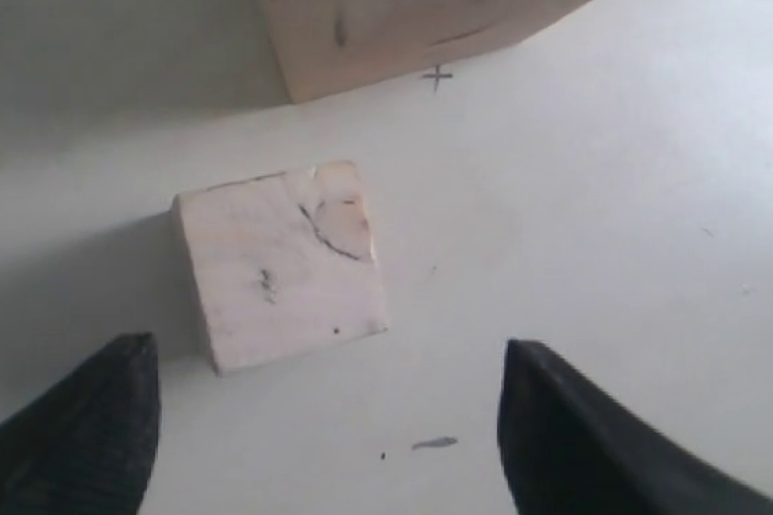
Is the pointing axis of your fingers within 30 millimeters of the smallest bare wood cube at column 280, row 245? yes
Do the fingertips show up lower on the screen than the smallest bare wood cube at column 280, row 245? yes
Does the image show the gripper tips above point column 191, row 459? yes
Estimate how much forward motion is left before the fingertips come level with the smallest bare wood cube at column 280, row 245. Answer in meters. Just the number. 0.031
